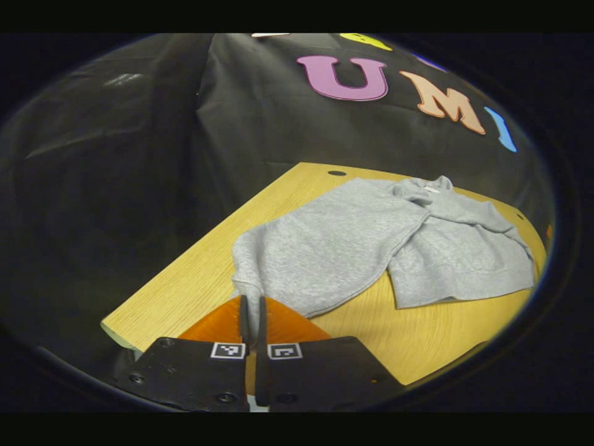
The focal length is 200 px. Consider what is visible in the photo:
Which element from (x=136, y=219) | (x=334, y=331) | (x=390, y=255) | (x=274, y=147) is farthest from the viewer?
(x=274, y=147)

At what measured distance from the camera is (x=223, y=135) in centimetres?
62.4

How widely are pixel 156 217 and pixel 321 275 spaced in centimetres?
54.3

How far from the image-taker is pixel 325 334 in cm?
8.4

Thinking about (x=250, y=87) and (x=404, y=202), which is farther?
(x=250, y=87)

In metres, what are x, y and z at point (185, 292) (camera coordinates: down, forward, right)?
(0.074, 0.150, -0.100)

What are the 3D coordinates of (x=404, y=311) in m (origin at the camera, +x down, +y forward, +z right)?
(0.089, 0.148, 0.106)

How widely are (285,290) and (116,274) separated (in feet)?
1.72

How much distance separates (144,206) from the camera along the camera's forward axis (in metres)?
0.43

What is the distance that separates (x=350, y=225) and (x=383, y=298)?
12.0 cm

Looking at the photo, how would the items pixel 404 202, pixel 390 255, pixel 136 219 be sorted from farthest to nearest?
pixel 136 219 → pixel 404 202 → pixel 390 255

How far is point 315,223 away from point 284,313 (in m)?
0.17

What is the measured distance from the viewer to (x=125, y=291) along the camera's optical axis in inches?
15.24

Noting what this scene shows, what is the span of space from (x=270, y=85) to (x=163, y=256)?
29.58 inches

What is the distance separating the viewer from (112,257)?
0.34 metres

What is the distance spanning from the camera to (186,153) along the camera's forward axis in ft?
1.85

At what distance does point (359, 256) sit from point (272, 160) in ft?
1.92

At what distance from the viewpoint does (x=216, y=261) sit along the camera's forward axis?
19.4 cm

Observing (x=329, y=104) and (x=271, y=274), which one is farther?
(x=329, y=104)

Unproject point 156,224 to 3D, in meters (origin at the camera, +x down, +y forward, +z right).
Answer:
(0.003, 0.487, -0.421)

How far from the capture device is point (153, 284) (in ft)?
0.50

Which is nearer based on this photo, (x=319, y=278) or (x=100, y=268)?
(x=319, y=278)

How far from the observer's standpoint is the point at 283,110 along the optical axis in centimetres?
56.8
